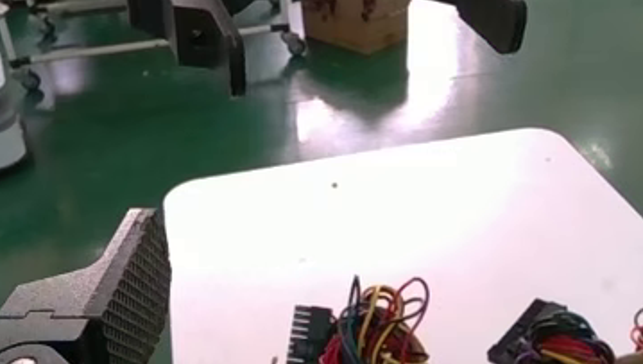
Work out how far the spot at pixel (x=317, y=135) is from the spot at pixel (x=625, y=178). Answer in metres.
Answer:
Approximately 0.911 metres
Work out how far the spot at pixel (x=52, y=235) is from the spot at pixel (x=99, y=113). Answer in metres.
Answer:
Approximately 0.656 metres
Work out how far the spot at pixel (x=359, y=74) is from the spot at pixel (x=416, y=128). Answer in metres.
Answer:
Approximately 0.416 metres
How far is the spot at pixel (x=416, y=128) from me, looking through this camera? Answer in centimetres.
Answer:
Approximately 242.8 centimetres
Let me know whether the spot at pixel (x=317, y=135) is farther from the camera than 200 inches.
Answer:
No
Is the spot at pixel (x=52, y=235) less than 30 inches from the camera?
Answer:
No
